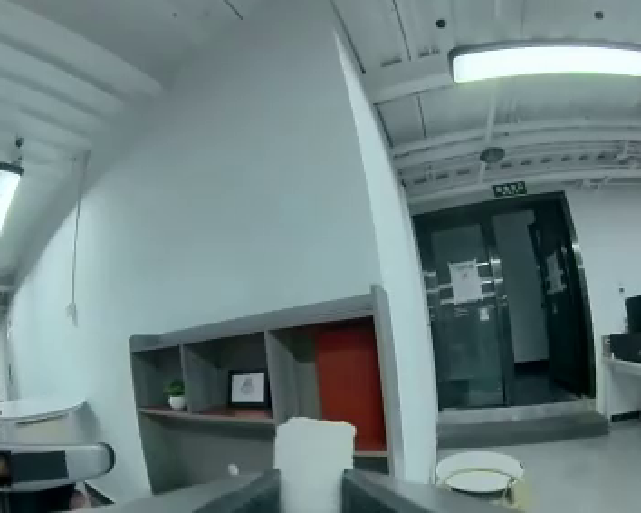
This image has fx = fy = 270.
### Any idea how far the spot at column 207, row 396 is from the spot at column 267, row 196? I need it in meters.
Around 0.646 meters, point to point.

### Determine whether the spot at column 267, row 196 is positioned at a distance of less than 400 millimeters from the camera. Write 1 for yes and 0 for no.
0

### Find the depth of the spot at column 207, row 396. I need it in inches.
28.3 inches, roughly.

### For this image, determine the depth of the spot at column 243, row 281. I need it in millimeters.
Around 820 millimeters.

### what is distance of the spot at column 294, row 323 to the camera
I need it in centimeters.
Around 58.0 centimeters.

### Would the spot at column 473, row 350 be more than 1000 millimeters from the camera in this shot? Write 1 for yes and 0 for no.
1

